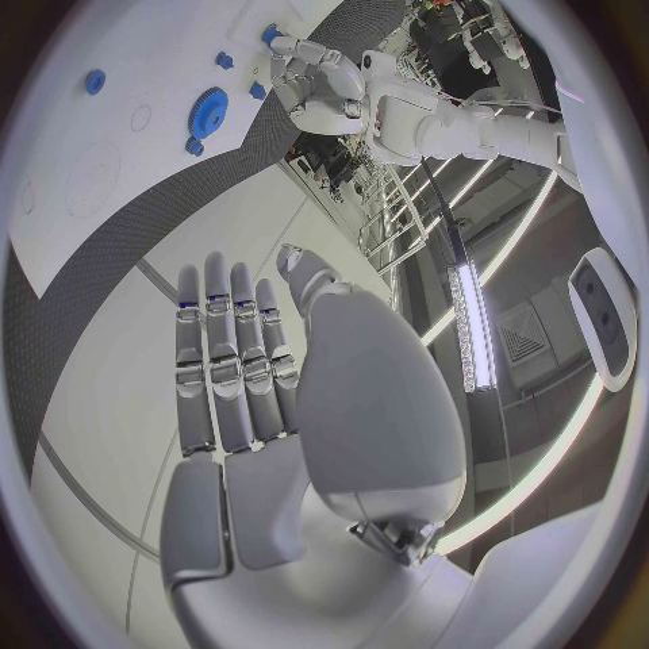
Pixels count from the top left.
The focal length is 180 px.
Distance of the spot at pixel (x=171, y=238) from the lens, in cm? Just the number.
73.8

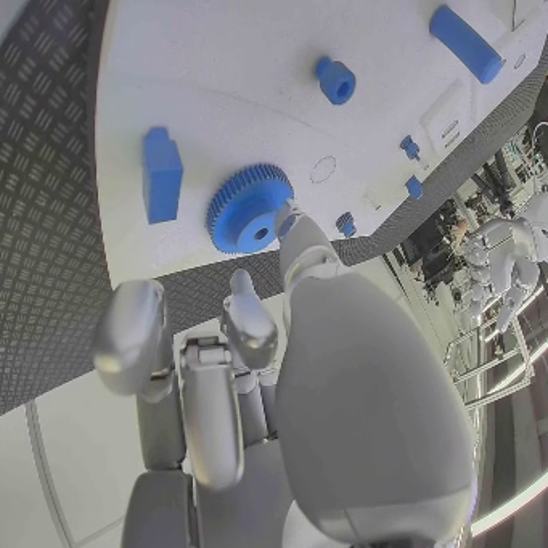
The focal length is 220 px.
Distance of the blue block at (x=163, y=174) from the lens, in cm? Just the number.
6.8

